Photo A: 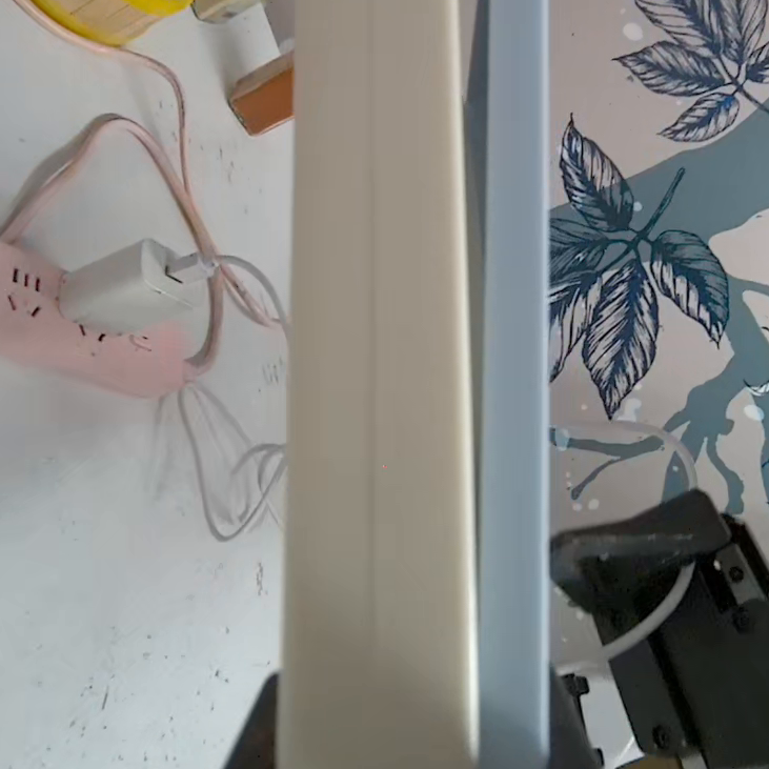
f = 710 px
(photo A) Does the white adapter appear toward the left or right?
left

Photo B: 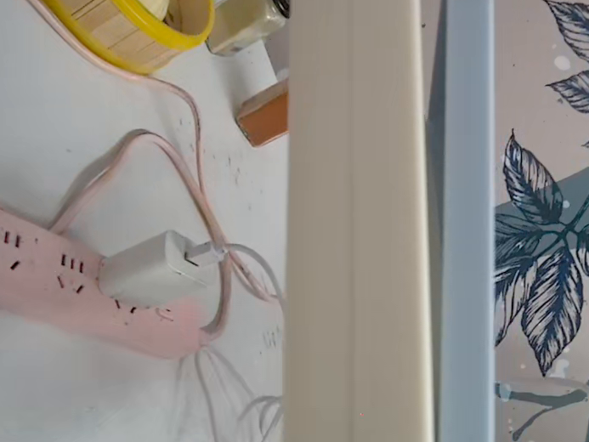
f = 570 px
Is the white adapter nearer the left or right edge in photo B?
left

